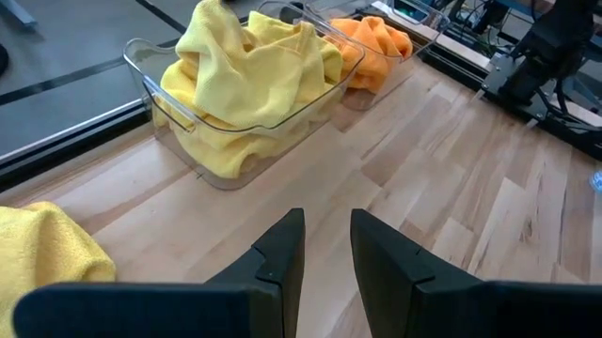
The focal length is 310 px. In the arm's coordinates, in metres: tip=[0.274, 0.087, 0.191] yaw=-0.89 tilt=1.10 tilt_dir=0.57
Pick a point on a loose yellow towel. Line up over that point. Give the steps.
Loose yellow towel: pixel (47, 245)
Going straight down, the gripper lands: below the picture
Error right in the picture ≈ -0.183 m
Error up in the picture ≈ 0.058 m
Picture right, in the arm's axes = (cos(yaw), sin(yaw)) = (cos(-0.89), sin(-0.89)) = (0.629, -0.777)
Picture up, in the arm's axes = (-sin(yaw), cos(yaw)) = (0.777, 0.629)
Move = error right × picture right + error up × picture up = -0.183 × (0.629, -0.777) + 0.058 × (0.777, 0.629) = (-0.070, 0.179) m
Goal = tip + move = (0.274, 0.087) + (-0.070, 0.179) = (0.204, 0.266) m
Distance to move = √((-0.070)² + 0.179²) = 0.192 m
Lined up already (within 0.02 m)? 0.192 ≥ 0.02, so no
